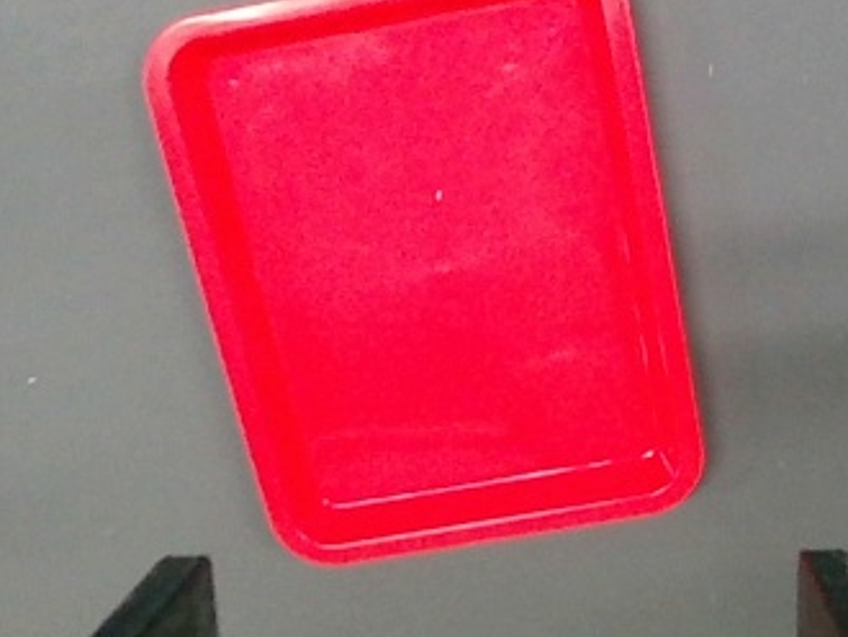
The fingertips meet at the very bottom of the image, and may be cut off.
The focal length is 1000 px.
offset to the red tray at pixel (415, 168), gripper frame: left 3.2 in, up 2.7 in, forward 16.6 in
